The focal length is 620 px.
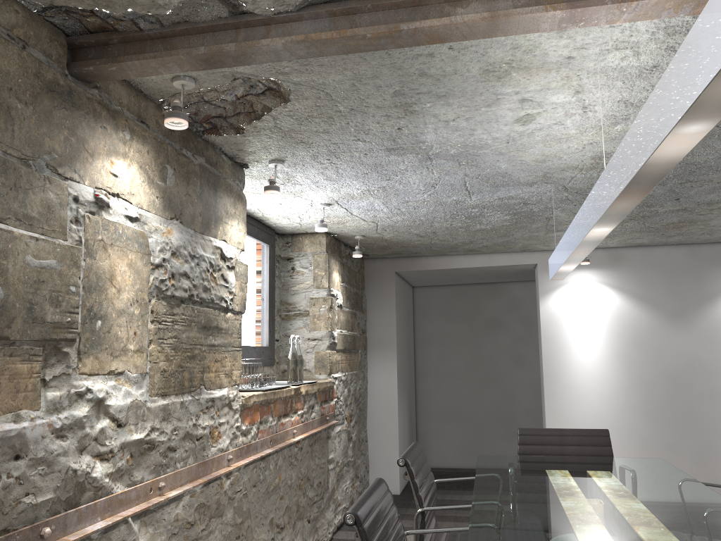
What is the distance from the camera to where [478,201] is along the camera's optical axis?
147 inches

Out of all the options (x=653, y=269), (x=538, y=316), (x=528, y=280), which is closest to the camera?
(x=653, y=269)

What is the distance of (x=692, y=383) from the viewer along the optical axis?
522 centimetres

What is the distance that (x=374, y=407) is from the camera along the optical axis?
5.73 meters

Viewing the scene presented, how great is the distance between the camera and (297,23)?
1688mm

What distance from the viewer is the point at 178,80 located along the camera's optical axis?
2.02 metres

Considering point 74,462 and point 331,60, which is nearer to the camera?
point 74,462

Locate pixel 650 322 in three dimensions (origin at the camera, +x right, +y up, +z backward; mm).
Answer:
(2482, -443, -5349)

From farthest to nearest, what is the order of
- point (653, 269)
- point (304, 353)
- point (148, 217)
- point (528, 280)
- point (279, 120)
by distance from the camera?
point (528, 280) → point (653, 269) → point (304, 353) → point (279, 120) → point (148, 217)

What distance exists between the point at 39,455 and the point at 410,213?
286 centimetres

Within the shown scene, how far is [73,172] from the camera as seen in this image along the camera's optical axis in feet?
5.78

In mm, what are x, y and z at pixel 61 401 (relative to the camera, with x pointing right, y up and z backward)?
(-797, -350, -1664)

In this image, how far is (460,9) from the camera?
1.60m

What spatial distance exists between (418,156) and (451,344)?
440cm

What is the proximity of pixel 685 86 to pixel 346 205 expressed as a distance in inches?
113

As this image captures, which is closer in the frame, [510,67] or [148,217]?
[510,67]

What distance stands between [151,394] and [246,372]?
107 centimetres

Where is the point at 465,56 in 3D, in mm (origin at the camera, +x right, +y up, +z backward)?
(322, 658, -1922)

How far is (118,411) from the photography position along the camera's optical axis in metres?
1.91

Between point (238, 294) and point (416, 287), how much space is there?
14.7 ft

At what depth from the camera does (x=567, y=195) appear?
12.0 ft

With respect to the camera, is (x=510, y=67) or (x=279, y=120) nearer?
(x=510, y=67)

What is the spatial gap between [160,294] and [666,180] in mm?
2680
